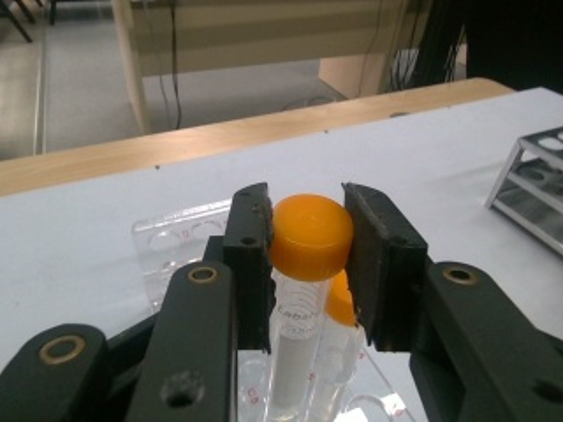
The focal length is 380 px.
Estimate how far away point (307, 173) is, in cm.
38.7
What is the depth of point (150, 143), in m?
0.458
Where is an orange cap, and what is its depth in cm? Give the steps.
Position in the image: (312, 224)
Edges: (307, 281), (315, 195)
Size in pixels = √((315 - 307)² + (281 - 195)²) = 86 px
Actual size ≈ 2.3 cm
Distance from the camera = focal length × actual size / size in pixels = 380 × 2.3 / 86 = 10.2 cm
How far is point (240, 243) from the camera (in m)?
0.077
